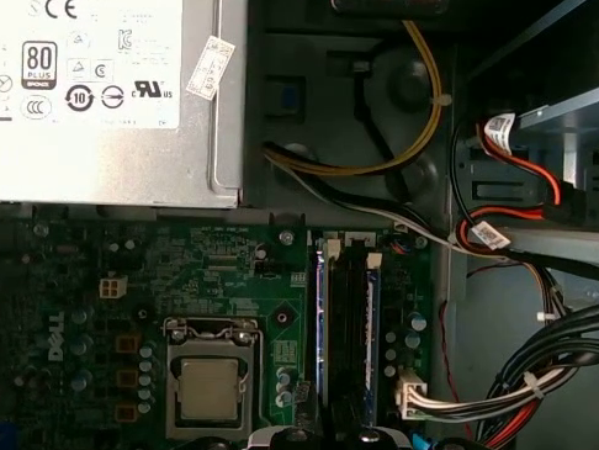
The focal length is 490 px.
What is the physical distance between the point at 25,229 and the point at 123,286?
0.204 ft

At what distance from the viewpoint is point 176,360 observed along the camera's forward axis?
25.9cm

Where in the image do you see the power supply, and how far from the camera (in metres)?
(62,57), 0.119 metres

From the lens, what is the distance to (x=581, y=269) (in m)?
0.203

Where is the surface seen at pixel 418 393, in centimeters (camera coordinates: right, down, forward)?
(5.9, 8.4, 24.6)

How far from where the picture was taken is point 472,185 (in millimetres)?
272

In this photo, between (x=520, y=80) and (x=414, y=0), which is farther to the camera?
(x=520, y=80)

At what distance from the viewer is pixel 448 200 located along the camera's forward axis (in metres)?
0.274

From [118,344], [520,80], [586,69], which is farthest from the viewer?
[118,344]

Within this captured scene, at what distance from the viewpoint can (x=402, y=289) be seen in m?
0.268

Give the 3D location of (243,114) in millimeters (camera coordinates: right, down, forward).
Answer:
(-14, -28, 122)

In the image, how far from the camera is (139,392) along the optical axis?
0.255 meters

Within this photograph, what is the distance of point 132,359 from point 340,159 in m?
0.157

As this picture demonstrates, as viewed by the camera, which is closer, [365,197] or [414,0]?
[414,0]

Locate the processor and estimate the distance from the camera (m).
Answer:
(210, 391), 0.259 m

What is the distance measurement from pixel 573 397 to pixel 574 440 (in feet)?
0.085

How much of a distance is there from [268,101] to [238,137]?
0.157 metres

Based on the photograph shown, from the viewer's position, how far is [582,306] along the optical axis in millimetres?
221

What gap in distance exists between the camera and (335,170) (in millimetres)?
241
